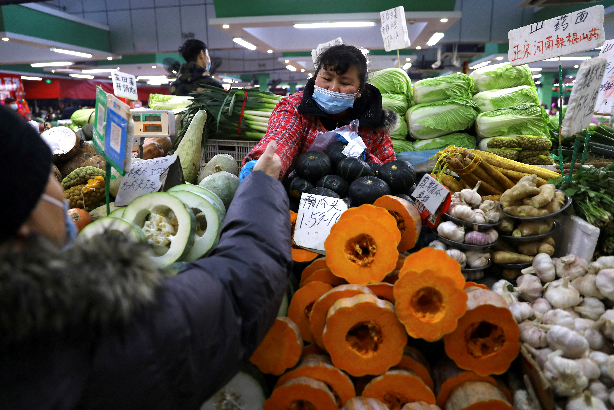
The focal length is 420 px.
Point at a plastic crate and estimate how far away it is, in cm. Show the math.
Location: (229, 149)
Edge pixels: (205, 152), (255, 145)
Apparent size = √((255 - 205)² + (152 - 145)²) = 50 px
Actual size ≈ 23.9 cm
Distance from the camera = focal length · actual size / apparent size = 420 · 23.9 / 50 = 200.8 cm
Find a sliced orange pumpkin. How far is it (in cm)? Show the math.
Location: (361, 250)
Edge pixels: (324, 247), (398, 252)
Apparent size = √((398 - 324)² + (252 - 247)²) = 74 px
Actual size ≈ 16.2 cm
Distance from the camera = focal length · actual size / apparent size = 420 · 16.2 / 74 = 91.9 cm
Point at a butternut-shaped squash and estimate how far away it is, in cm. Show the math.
Location: (484, 335)
Edge pixels: (479, 374), (490, 291)
Apparent size = √((490 - 479)² + (374 - 291)²) = 84 px
Actual size ≈ 16.2 cm
Distance from the camera = focal length · actual size / apparent size = 420 · 16.2 / 84 = 81.0 cm
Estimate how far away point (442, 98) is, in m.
2.36
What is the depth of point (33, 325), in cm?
49.8
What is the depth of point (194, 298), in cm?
60.5
